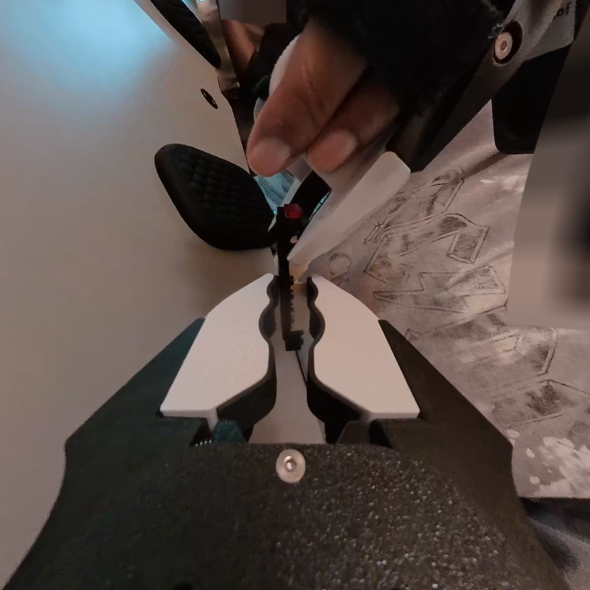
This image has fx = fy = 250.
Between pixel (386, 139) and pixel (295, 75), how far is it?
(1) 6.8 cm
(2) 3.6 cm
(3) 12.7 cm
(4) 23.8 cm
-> 2
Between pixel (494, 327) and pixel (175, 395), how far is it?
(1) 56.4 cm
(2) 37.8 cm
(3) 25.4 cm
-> 3
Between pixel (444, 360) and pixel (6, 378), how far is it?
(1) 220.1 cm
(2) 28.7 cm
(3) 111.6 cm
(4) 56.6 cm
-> 2
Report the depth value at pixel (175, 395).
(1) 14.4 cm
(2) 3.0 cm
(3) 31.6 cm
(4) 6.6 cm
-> 4
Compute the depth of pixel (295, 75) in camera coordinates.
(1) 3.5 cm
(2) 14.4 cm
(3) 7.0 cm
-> 3
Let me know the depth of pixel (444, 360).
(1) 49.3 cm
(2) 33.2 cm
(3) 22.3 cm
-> 3
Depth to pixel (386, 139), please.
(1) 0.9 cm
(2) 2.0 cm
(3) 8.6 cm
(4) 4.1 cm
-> 3
